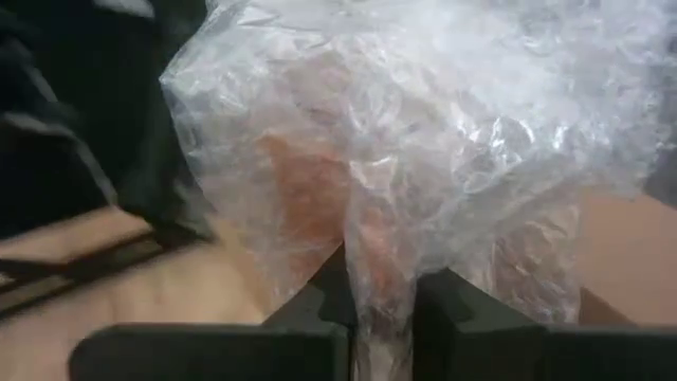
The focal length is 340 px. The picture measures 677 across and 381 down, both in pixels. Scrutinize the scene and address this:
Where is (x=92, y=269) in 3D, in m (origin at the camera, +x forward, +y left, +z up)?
(0.624, 0.452, -0.141)

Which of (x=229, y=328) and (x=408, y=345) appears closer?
(x=229, y=328)

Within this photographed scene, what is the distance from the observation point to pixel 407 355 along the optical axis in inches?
3.14

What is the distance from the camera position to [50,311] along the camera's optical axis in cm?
58.2

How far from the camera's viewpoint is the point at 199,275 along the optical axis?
2.081ft

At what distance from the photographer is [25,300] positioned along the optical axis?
0.588 metres

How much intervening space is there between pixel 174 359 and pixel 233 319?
596mm

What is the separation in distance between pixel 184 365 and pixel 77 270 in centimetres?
75.3

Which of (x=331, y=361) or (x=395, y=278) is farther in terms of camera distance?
(x=395, y=278)

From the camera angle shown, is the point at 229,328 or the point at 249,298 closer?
the point at 229,328

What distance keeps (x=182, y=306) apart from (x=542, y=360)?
0.651 m

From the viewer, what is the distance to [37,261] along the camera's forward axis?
62.5 cm

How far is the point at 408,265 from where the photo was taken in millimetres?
82

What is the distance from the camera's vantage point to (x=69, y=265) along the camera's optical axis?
0.621 meters

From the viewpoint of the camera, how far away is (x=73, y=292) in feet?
1.990

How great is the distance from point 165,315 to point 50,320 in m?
0.193

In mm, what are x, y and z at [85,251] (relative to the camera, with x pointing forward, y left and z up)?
(645, 481, -112)
